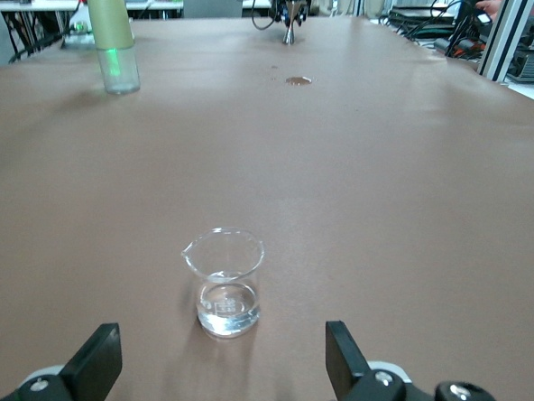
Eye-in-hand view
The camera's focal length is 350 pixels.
Operator: From where this photo was taken, how far away is the cup at [224, 258] in centimeters?
Robot: ~30.5 centimeters
Operator: Sideways, where's the cup at [224, 258] compared to the fingertips in centimeters?
Robot: left: 0.8 centimeters
